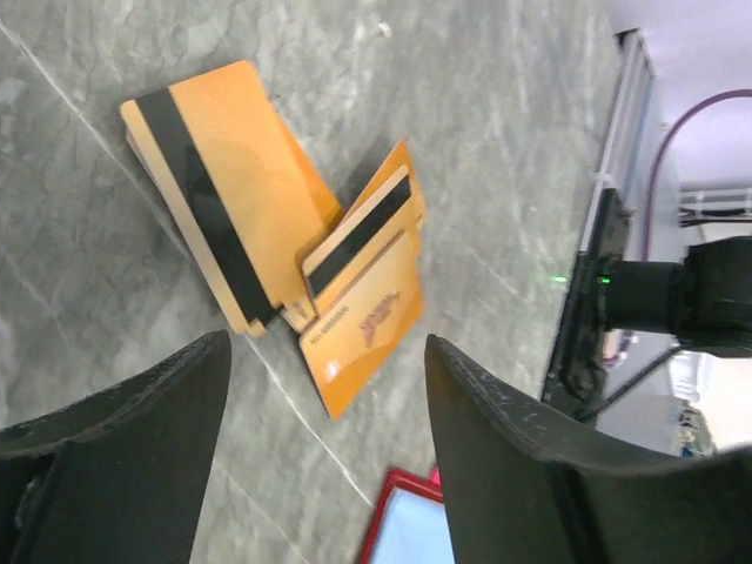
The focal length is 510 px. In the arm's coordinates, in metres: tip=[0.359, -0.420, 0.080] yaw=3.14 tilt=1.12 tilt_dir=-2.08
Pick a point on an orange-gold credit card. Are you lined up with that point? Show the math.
Orange-gold credit card: pixel (357, 331)
Going straight down, the gripper lands at: (217, 332)
Gap right in the picture ≈ 0.068 m
Gap up in the picture ≈ -0.003 m
Picture right, in the arm's axes = (cos(yaw), sin(yaw)) = (cos(3.14), sin(3.14)) = (-1.000, 0.002)
Picture up, in the arm's axes = (-sin(yaw), cos(yaw)) = (-0.002, -1.000)
Move = gap right × picture right + gap up × picture up = 0.068 × (-1.000, 0.002) + (-0.003) × (-0.002, -1.000) = (-0.068, 0.003) m
Target = tip + move = (0.359, -0.420) + (-0.068, 0.003) = (0.291, -0.417) m
Length of the move = √((-0.068)² + 0.003²) = 0.068 m
Lined up (within 0.02 m)? 0.068 ≥ 0.02, so no
